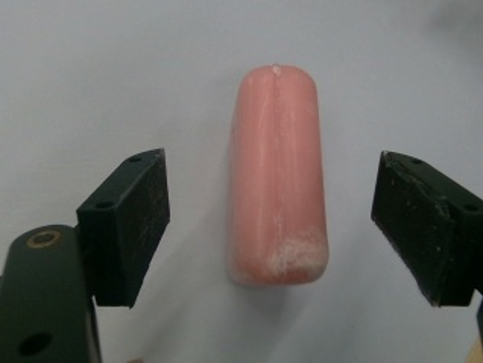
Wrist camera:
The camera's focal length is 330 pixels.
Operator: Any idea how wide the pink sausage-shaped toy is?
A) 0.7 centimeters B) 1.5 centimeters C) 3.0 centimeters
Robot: C
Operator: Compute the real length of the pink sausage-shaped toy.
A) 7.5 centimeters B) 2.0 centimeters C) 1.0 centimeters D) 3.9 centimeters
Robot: A
